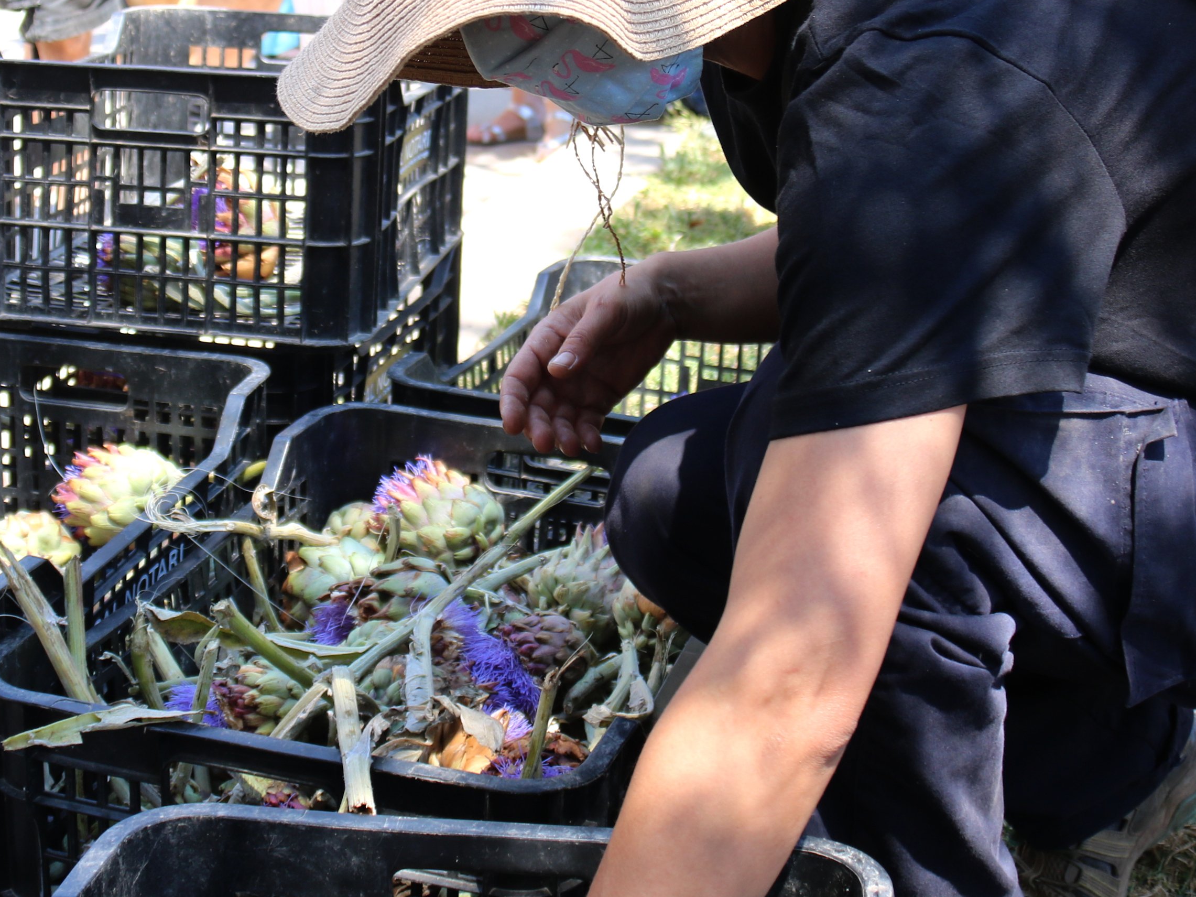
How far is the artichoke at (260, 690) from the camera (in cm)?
192.9
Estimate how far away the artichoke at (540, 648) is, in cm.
202.9
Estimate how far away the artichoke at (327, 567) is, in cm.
223.4
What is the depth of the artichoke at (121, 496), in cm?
242.0
